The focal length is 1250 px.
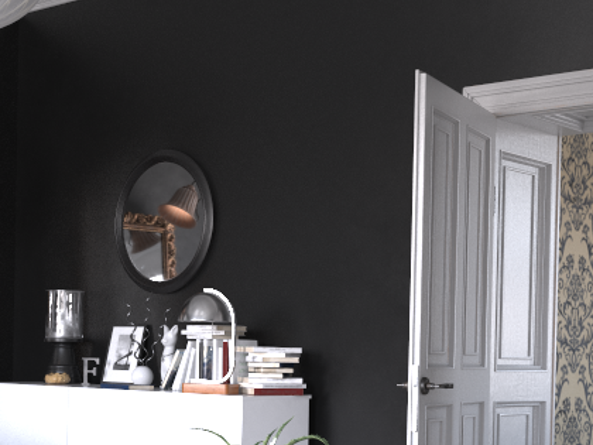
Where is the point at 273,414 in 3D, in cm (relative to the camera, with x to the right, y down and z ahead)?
(-13, 105, 683)

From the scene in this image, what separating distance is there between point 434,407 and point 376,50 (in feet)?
7.55

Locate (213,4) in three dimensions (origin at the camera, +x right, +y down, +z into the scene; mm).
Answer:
(-512, -1337, 7998)

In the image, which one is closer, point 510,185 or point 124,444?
point 510,185

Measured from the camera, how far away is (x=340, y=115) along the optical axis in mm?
7241

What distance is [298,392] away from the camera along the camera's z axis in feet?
22.8

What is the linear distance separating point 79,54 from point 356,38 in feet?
8.05

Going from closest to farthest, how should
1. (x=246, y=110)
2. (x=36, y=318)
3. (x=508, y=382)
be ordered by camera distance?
(x=508, y=382)
(x=246, y=110)
(x=36, y=318)

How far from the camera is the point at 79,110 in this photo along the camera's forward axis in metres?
8.80

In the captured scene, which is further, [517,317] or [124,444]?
[124,444]

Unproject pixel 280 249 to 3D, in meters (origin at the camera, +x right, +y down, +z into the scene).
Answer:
(-0.10, 0.16, 7.45)

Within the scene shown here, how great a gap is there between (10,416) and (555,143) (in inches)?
150

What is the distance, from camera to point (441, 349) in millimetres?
5798

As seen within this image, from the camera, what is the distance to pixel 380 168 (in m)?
7.01

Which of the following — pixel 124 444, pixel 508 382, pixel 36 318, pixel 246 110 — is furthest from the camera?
pixel 36 318

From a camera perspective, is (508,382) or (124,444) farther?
(124,444)

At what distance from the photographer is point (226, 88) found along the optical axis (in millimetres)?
7864

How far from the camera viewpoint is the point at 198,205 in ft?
25.9

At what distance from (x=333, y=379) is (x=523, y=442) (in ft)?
3.68

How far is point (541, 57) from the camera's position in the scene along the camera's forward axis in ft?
21.0

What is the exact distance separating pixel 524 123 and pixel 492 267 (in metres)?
0.83

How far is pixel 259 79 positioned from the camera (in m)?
7.69

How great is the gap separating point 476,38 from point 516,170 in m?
0.72
